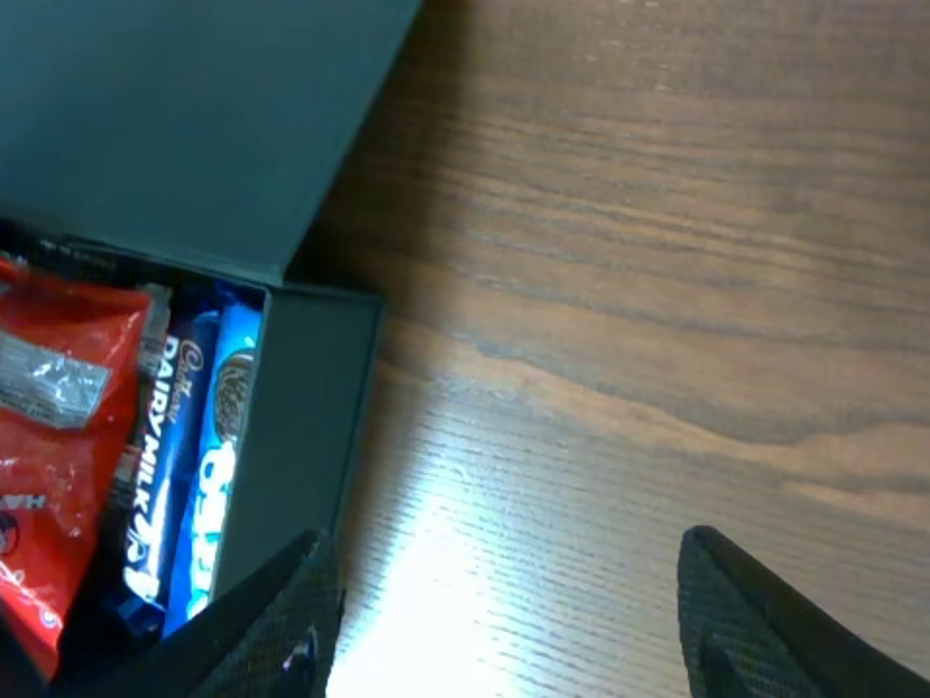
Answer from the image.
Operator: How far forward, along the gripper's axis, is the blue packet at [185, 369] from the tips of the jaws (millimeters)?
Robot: 145 mm.
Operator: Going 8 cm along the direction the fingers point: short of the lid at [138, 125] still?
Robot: yes
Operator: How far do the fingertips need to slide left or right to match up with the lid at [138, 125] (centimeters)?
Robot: That's 13 cm left.
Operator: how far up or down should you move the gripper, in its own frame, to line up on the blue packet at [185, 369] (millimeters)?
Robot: Move the gripper 38 mm down.
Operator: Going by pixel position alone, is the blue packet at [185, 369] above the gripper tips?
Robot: Yes.
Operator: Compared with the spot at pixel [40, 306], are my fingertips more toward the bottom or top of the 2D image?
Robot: The fingertips are nearer the bottom of the 2D image than the spot at pixel [40, 306].
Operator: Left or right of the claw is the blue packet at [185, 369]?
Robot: Going by the photo, left.
